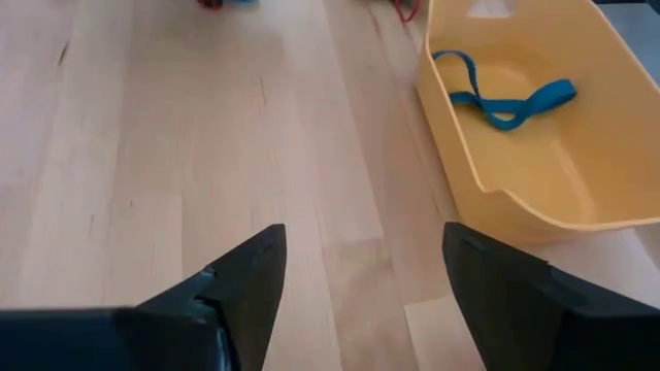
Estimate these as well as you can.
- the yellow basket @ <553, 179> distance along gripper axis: 7 inches
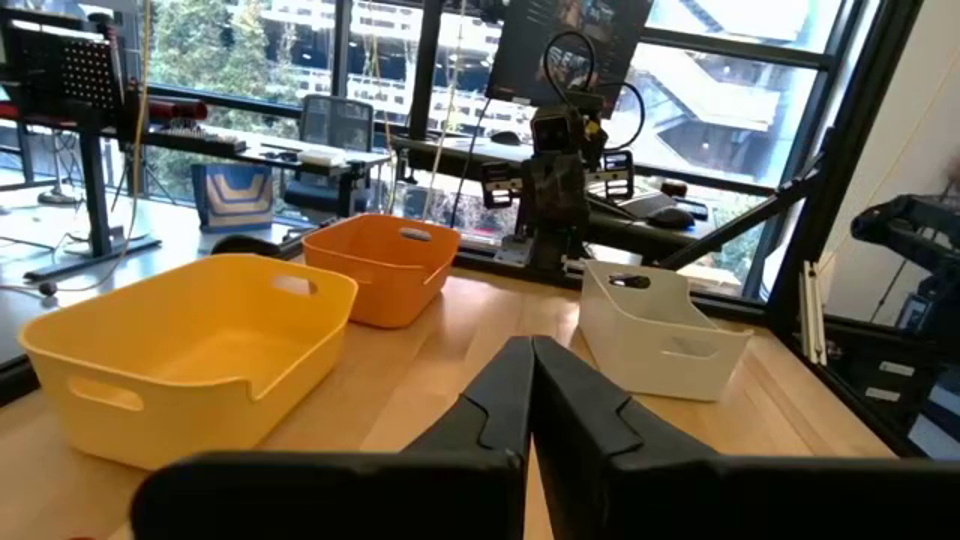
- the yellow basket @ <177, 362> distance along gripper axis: 10 inches
